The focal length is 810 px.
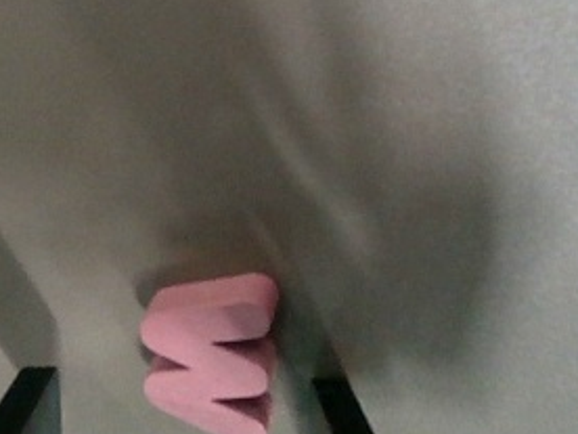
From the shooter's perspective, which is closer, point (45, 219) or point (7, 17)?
point (7, 17)

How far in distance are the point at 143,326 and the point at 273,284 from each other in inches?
0.97

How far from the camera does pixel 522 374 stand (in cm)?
14.6

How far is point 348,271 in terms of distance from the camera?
141 millimetres

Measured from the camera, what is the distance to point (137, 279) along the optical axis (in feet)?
0.493

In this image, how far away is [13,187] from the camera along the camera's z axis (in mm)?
144

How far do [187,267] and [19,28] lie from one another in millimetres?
51

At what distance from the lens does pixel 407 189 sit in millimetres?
130

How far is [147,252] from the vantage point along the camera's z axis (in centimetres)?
14.6

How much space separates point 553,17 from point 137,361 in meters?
0.099

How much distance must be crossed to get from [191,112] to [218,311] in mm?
36

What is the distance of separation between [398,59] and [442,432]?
0.074 meters

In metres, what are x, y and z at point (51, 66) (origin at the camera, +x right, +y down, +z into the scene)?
(-0.039, -0.025, 0.129)

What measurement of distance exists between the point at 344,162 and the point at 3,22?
2.34 inches

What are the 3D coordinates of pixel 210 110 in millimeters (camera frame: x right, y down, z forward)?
(-13, -17, 128)

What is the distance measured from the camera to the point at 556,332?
0.459ft

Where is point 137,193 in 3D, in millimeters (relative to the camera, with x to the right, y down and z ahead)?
(-26, -4, 140)

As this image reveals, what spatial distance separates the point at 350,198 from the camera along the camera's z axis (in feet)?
0.436

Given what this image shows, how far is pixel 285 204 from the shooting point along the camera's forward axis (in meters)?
0.136
